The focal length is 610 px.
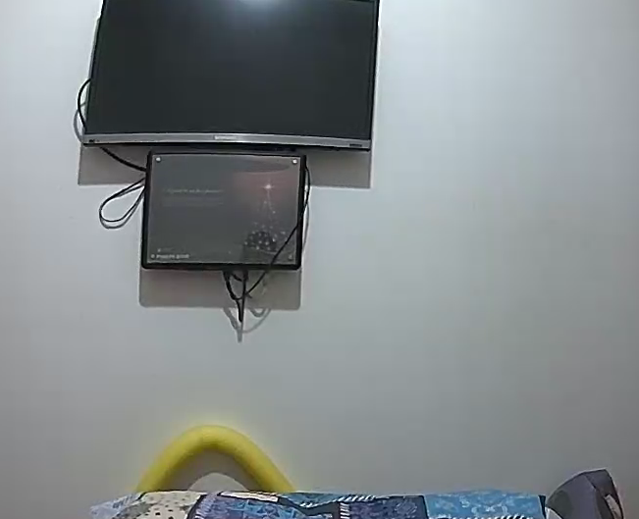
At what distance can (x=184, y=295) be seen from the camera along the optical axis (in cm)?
151.7

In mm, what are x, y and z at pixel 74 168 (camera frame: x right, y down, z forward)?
(-637, -261, 1482)

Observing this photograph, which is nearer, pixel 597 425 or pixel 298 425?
pixel 298 425

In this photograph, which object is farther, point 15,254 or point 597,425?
point 597,425

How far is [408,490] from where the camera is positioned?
5.211 feet

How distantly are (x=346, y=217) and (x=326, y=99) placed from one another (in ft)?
1.03

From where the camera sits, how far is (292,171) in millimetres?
1485

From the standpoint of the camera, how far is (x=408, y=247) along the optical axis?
160.0 cm

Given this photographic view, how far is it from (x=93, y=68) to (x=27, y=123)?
0.764ft

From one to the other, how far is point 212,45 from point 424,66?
22.59 inches

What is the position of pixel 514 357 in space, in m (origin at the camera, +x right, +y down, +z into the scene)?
(0.555, 0.270, 1.641)

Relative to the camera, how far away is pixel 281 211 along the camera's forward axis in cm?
147.9

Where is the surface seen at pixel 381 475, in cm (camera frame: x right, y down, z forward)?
(16.6, 59.1, 158.1)

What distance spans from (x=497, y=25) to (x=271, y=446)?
136.2 cm

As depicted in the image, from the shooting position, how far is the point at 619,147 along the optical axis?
170.7 centimetres

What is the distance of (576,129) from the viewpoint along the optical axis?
5.519 ft

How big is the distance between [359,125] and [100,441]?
1052 mm

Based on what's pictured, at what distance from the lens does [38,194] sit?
146.5 cm

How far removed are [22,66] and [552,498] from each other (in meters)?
1.96

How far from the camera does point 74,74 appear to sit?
1484mm

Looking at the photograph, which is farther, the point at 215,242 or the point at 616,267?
the point at 616,267
